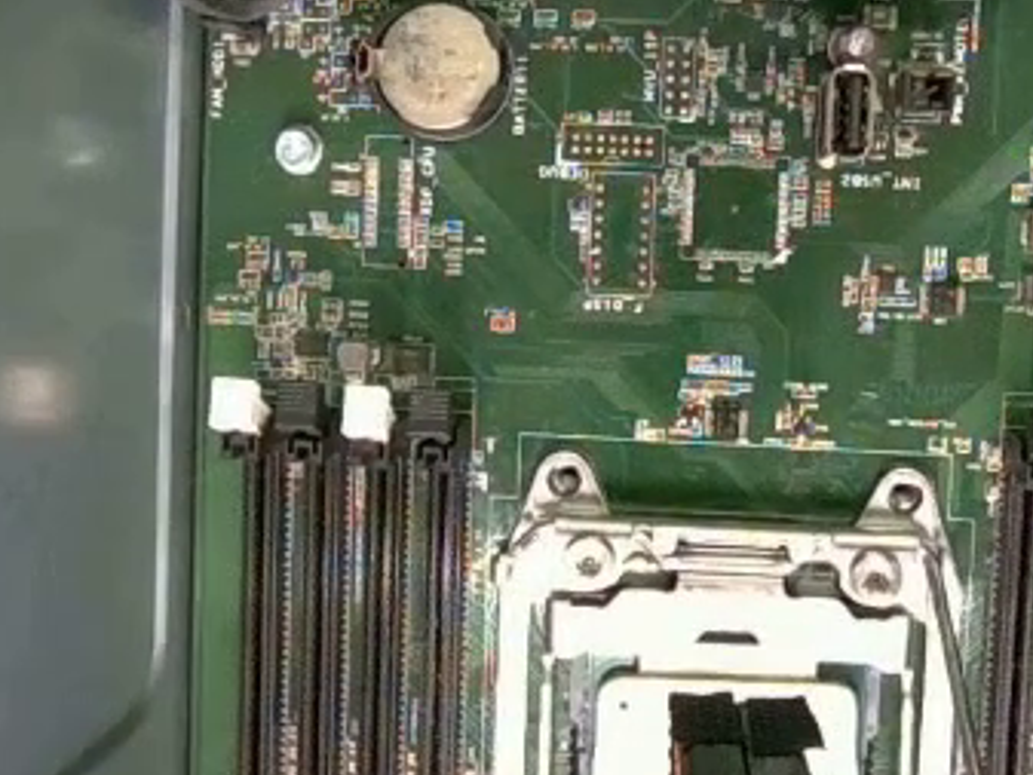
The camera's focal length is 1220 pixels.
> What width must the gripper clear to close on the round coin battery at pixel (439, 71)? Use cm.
2.1
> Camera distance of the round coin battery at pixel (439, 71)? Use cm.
19.3
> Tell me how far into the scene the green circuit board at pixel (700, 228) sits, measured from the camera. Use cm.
19.9
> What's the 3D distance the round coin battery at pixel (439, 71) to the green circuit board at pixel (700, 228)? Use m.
0.049
